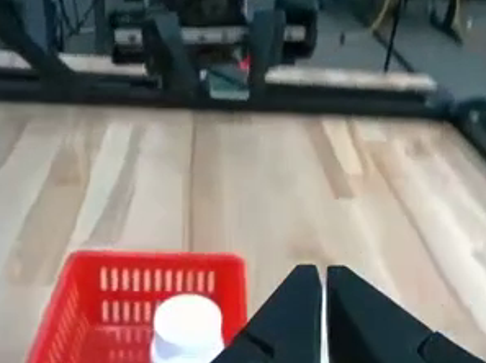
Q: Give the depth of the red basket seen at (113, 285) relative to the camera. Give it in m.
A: 0.355 m
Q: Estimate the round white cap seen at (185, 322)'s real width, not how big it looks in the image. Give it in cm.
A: 3.5 cm
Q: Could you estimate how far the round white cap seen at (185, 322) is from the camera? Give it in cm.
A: 28.2 cm
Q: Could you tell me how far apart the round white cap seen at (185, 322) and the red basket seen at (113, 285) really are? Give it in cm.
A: 9.5 cm
